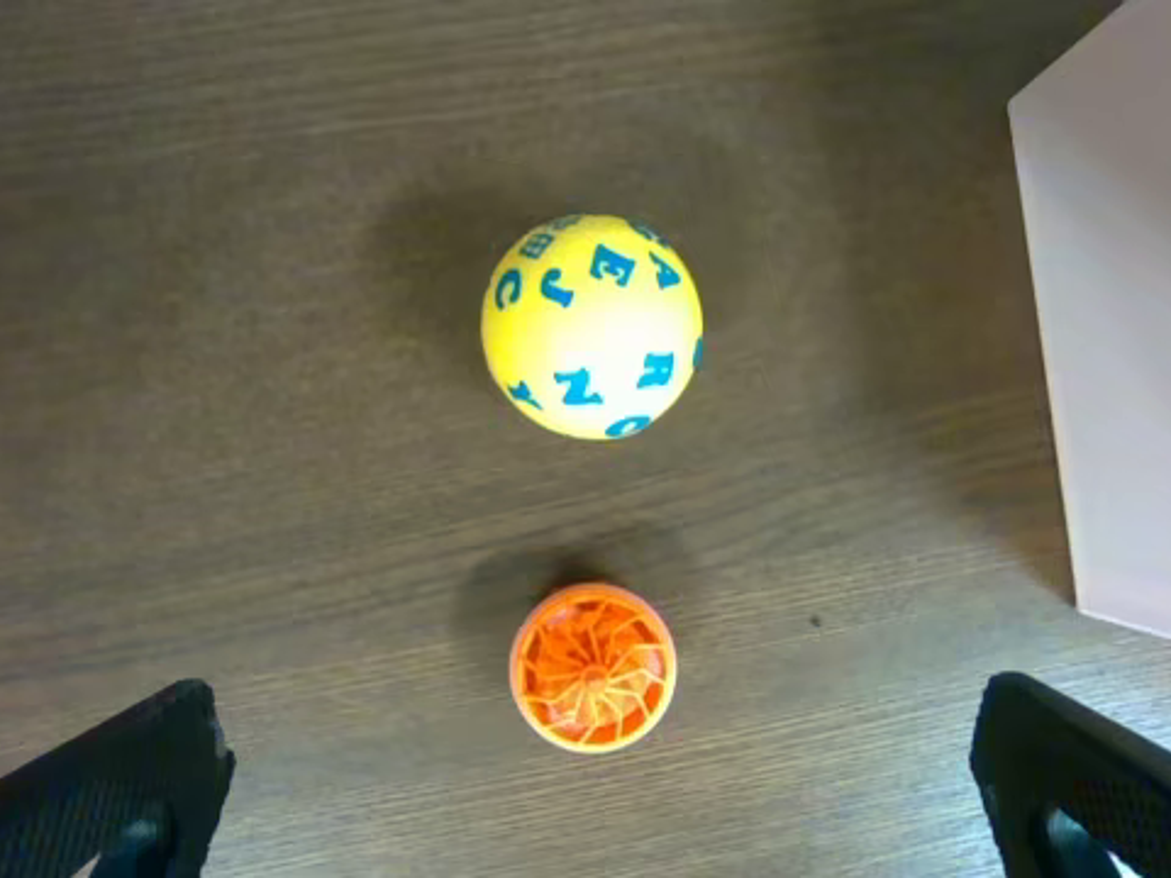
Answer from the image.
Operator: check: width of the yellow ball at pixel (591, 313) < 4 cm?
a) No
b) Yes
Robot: a) No
